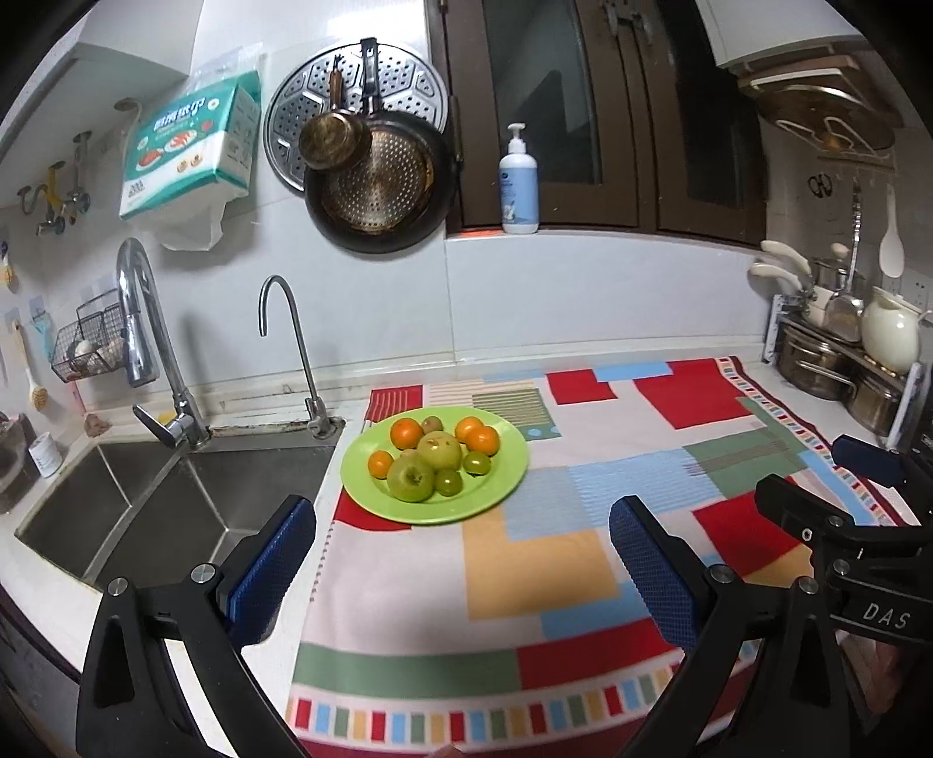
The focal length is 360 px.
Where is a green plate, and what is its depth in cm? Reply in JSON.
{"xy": [481, 493], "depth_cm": 36.1}
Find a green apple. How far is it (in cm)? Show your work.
Pixel: (409, 480)
Endpoints: (386, 478), (434, 478)
Span in the image = 434 - 386 = 48 px
Physical span ≈ 4.8 cm
Depth = focal length · physical span / span in the image = 360 · 4.8 / 48 = 36.0 cm
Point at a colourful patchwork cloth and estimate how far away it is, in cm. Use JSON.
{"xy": [500, 632], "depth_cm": 23.1}
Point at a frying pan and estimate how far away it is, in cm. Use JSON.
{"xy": [383, 203], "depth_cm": 44.4}
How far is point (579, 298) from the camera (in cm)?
57.1
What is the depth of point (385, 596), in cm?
26.5
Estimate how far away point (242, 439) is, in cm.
54.6
